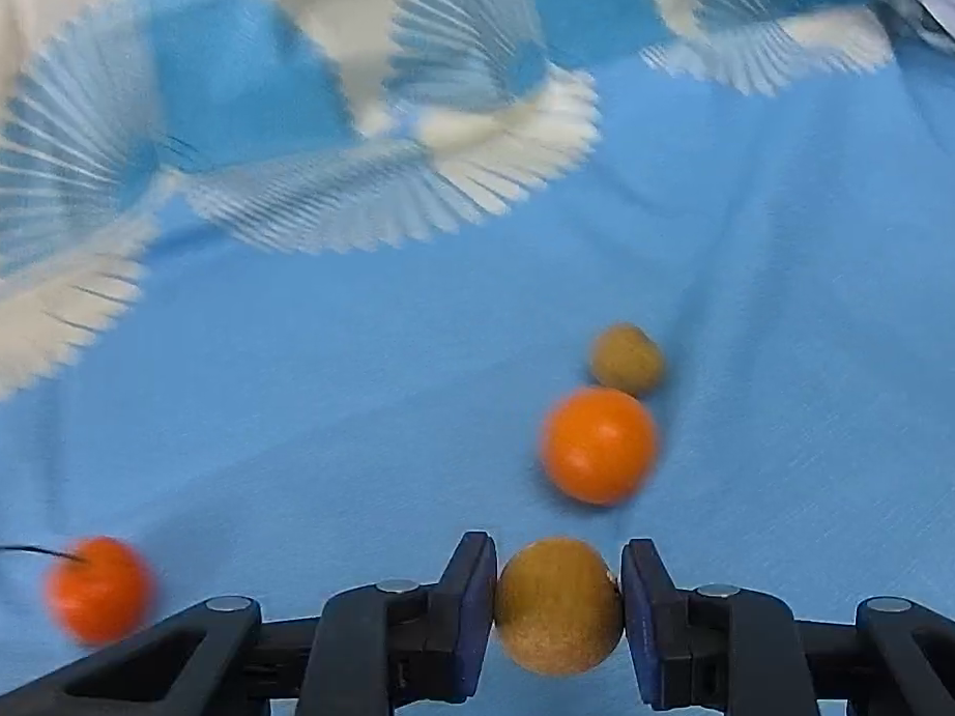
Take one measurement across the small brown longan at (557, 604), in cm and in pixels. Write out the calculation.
True span ≈ 2.4 cm
Edges: (544, 538), (571, 676)
Span in pixels = √((571 − 544)² + (676 − 538)²) = 141 px
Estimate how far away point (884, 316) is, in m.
0.302
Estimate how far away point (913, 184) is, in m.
0.380
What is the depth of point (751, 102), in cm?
45.9
